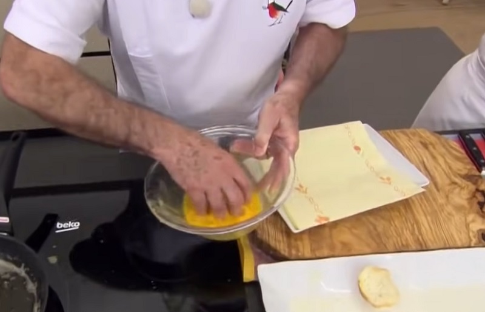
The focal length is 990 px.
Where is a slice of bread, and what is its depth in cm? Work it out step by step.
Position in the image: (378, 287)
Opposite edges: (363, 269), (393, 305)
Size in the image = √((393 − 363)² + (305 − 269)²) = 47 px
Physical size ≈ 6.9 cm
Depth = focal length × physical size / size in the image = 990 × 6.9 / 47 = 145.3 cm
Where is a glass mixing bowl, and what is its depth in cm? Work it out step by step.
Position in the image: (255, 168)
Opposite edges: (150, 209), (293, 161)
Size in the image = √((293 − 150)² + (209 − 161)²) = 151 px
Physical size ≈ 24.2 cm
Depth = focal length × physical size / size in the image = 990 × 24.2 / 151 = 158.7 cm
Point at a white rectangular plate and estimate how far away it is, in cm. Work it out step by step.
Position in the image: (391, 160)
Opposite edges: (280, 215), (404, 156)
Size in the image = √((404 − 280)² + (215 − 156)²) = 137 px
Physical size ≈ 23.8 cm
Depth = focal length × physical size / size in the image = 990 × 23.8 / 137 = 172.0 cm
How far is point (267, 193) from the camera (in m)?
1.571
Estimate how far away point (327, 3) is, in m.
1.831
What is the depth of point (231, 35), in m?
1.729
